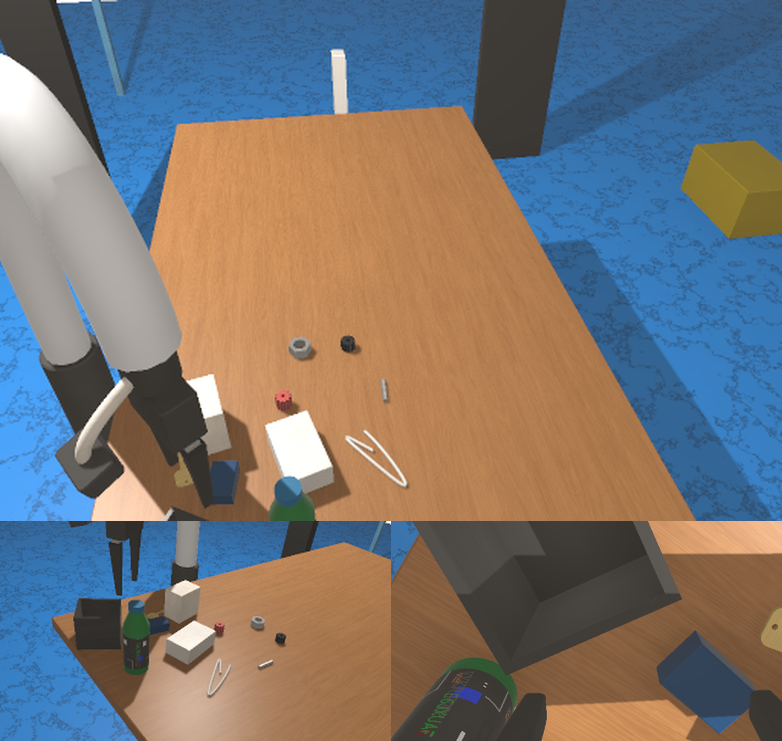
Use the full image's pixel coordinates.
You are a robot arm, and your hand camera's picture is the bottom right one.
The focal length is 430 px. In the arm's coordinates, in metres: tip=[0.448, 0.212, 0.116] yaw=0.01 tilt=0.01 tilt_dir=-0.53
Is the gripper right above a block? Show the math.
Block: pixel (706, 683)
Going straight down, the gripper lands at: (632, 594)
Offset right in the image ≈ 0.043 m
Offset up in the image ≈ -0.047 m
Image right, in the arm's axes = (cos(yaw), sin(yaw)) = (cos(0.01), sin(0.01)) = (1.000, 0.010)
Image up, in the arm's axes = (-sin(yaw), cos(yaw)) = (-0.010, 1.000)
Move = offset right · image right + offset up · image up = 0.043 · (1.000, 0.010) + (-0.047) · (-0.010, 1.000) = (0.043, -0.047) m
Target = tip + move = (0.448, 0.212) + (0.043, -0.047) = (0.491, 0.165) m
Length of the move = √(0.043² + (-0.047)²) = 0.064 m
Lined up (within 0.02 m)? 0.064 ≥ 0.02, so no
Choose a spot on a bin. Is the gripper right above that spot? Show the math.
Bin: pixel (538, 527)
Going straight down, the gripper lands at: (632, 594)
Offset right in the image ≈ -0.054 m
Offset up in the image ≈ 0.043 m
Image right, in the arm's axes = (cos(yaw), sin(yaw)) = (cos(0.01), sin(0.01)) = (1.000, 0.010)
Image up, in the arm's axes = (-sin(yaw), cos(yaw)) = (-0.010, 1.000)
Move = offset right · image right + offset up · image up = -0.054 · (1.000, 0.010) + 0.043 · (-0.010, 1.000) = (-0.054, 0.042) m
Target = tip + move = (0.448, 0.212) + (-0.054, 0.042) = (0.394, 0.254) m
Length of the move = √((-0.054)² + 0.042²) = 0.068 m
Lined up (within 0.02 m)? 0.068 ≥ 0.02, so no
